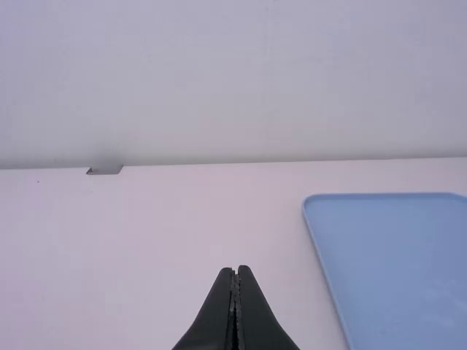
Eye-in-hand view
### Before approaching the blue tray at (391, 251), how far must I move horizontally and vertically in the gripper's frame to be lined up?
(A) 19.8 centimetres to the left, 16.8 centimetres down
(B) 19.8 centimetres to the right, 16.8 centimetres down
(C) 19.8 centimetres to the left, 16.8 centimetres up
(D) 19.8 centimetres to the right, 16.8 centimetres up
(B) 19.8 centimetres to the right, 16.8 centimetres down

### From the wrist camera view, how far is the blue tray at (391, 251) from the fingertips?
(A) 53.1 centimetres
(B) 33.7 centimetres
(B) 33.7 centimetres

